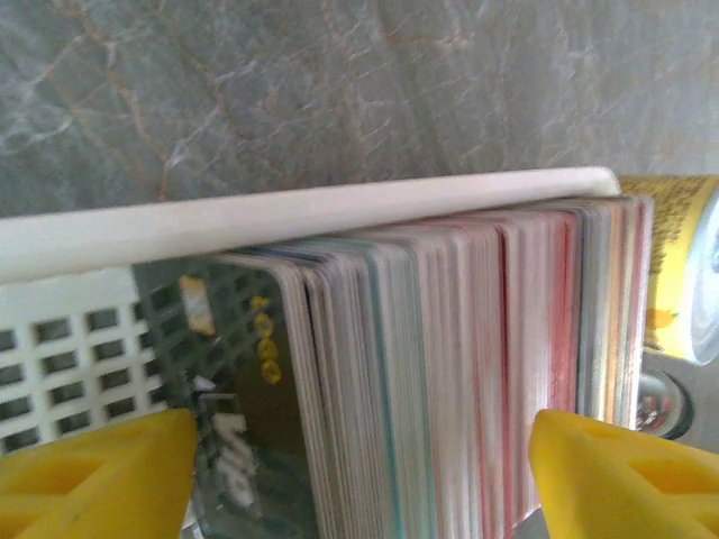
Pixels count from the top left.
**Question:** please estimate depth for the white slotted tray located at column 282, row 225
**Answer:** Around 8.5 cm.

**Question:** Could you estimate how far the credit cards located at column 449, row 372 is from the camera?
**Answer:** Around 9.0 cm.

**Question:** Tell me the distance between the white slotted tray located at column 282, row 225 and the credit cards located at column 449, row 372.
**Answer:** Around 4.5 cm.

**Question:** what is distance of the yellow label located at column 674, row 258 to the camera
**Answer:** Around 15.3 cm.

**Question:** the point at column 657, row 501 vs the point at column 424, row 475, which is further away
**Answer:** The point at column 424, row 475.

**Question:** How far is the point at column 473, row 152 from where the picture was taken?
**Answer:** Around 16.5 cm.

**Question:** Please tell me whether the point at column 396, row 56 or the point at column 548, row 313 is farther from the camera.
**Answer:** The point at column 396, row 56.

